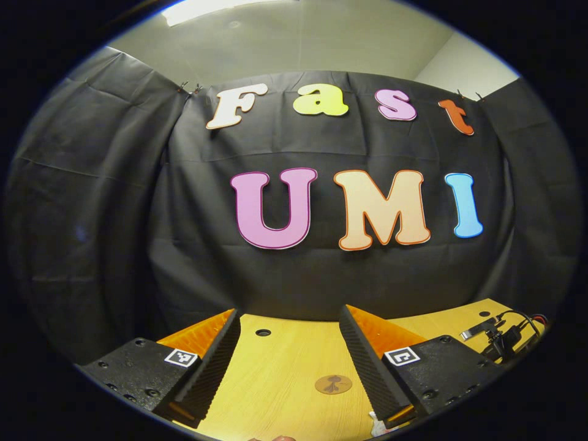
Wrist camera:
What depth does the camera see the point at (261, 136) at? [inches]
28.4 in
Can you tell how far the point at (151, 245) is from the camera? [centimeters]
64.9 cm
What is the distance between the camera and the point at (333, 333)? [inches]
21.2 in
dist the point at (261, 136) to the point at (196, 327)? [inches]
30.6 in
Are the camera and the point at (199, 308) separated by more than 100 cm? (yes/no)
no
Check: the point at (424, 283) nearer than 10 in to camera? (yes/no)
no
